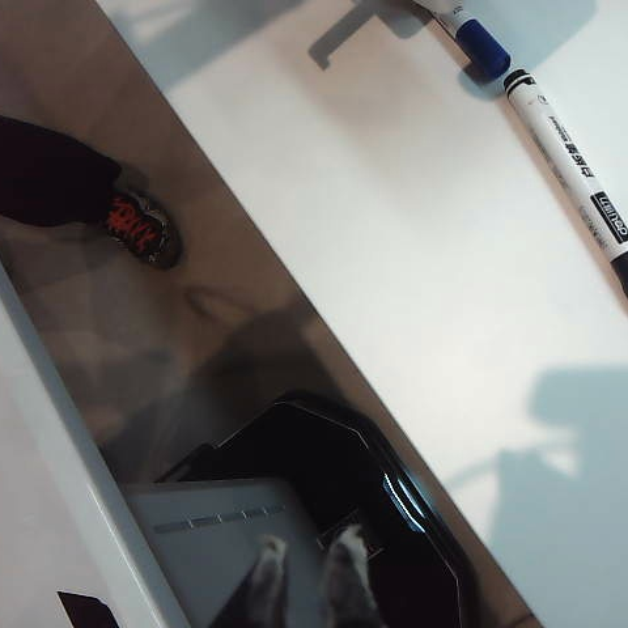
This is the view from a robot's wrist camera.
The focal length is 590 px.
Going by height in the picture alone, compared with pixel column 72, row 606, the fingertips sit higher.
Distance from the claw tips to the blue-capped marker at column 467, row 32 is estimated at 31 cm.
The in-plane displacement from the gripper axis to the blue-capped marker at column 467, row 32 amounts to 6 cm to the right and 4 cm up.
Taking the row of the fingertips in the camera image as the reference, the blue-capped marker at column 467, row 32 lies above it.
